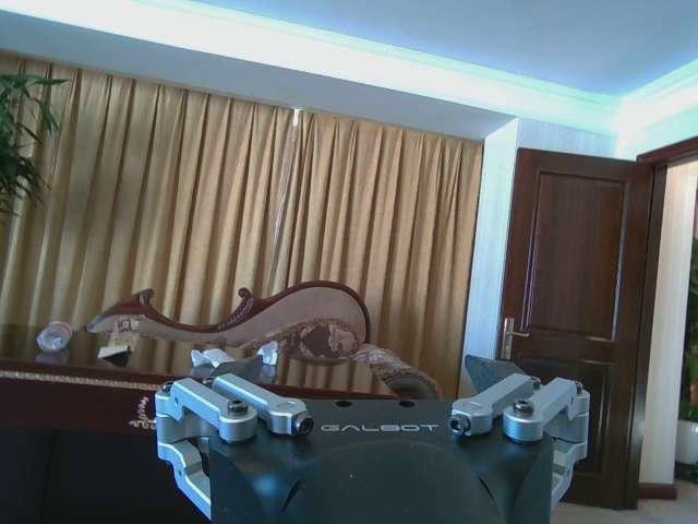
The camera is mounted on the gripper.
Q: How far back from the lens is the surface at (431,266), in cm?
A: 343.2 centimeters
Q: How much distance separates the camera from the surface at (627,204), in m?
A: 2.492 meters
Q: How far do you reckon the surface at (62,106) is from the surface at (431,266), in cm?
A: 294.6 centimeters
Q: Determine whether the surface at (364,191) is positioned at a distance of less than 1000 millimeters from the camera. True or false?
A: false
